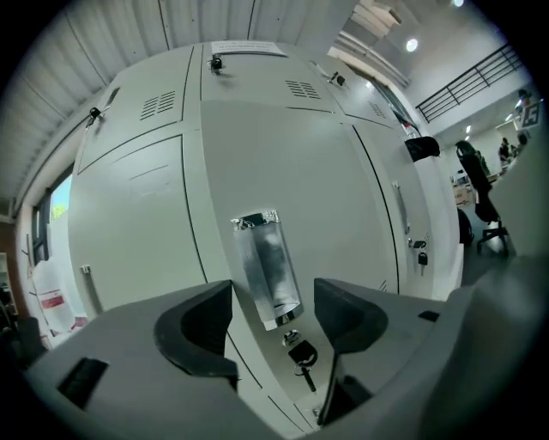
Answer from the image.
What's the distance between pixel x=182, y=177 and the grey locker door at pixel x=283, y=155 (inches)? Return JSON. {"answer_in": 5.9}
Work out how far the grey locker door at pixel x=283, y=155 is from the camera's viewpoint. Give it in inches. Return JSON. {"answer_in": 7.4}
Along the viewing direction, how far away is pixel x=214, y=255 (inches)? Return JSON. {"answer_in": 6.0}
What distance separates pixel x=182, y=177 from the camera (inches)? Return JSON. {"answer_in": 6.0}
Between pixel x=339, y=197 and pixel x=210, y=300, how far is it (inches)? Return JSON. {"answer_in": 8.6}
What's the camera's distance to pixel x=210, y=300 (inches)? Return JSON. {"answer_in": 2.5}
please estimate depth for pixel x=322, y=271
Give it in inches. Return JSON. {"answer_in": 7.2}
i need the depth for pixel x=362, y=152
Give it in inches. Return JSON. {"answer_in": 9.0}
